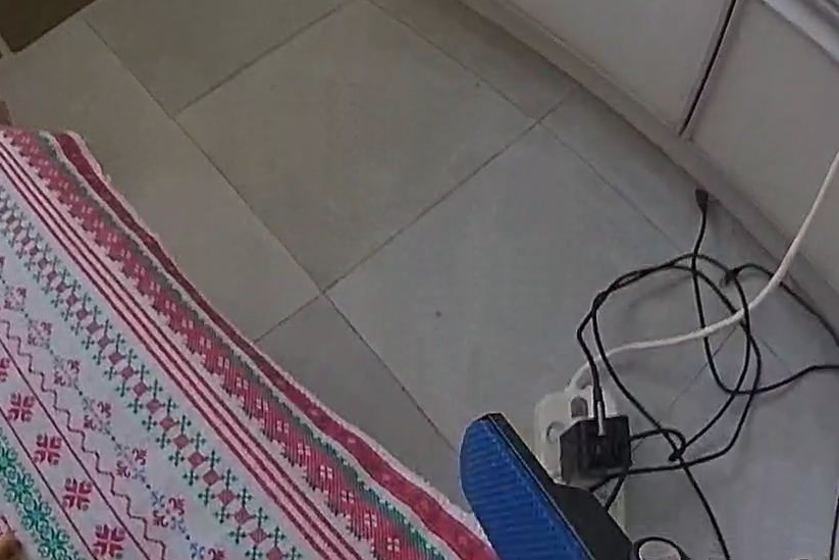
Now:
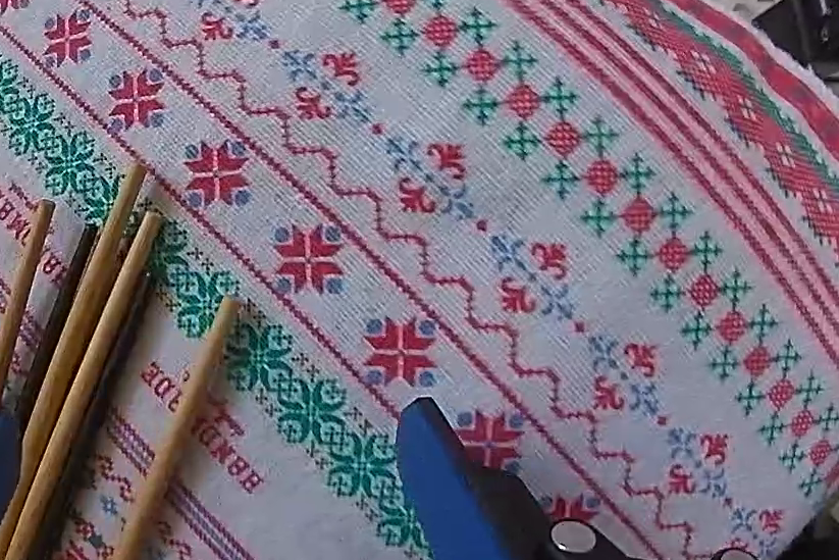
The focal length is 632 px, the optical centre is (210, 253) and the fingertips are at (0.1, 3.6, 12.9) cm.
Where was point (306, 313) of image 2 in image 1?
out of view
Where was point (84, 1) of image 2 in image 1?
[60, 432]
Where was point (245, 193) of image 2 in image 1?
[120, 553]
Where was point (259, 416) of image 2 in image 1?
out of view
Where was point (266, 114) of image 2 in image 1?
[137, 519]
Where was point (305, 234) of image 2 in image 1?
out of view
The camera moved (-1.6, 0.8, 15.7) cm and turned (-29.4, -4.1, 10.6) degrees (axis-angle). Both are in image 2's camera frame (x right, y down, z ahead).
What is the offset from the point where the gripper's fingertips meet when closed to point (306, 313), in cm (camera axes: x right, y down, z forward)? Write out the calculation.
In image 1: out of view, so can't triangulate
Depth by eye ~ 14.1 cm
Right of the camera = (x - centre x) * depth / focal length = (306 - 210) * 14.1 / 632 = 2.1 cm
Down from the camera = (y - centre y) * depth / focal length = (313 - 253) * 14.1 / 632 = 1.3 cm
From the fingertips = (right, down, depth) - fingertips = (2.1, 1.3, 14.1) - (0.1, 3.6, 12.9) = (2.0, -2.3, 1.2) cm
Between the fingers? no
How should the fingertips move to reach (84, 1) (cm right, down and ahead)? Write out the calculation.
In image 1: (60, 432)
Lens distortion: too large to triangulate
Depth by eye ~ 15.9 cm
Right of the camera ~ -3.4 cm
Down from the camera ~ -6.8 cm
From the fingertips = (right, down, depth) - fingertips = (-3.4, -6.8, 15.9) - (0.1, 3.6, 12.9) = (-3.5, -10.4, 3.0) cm
Between the fingers? no
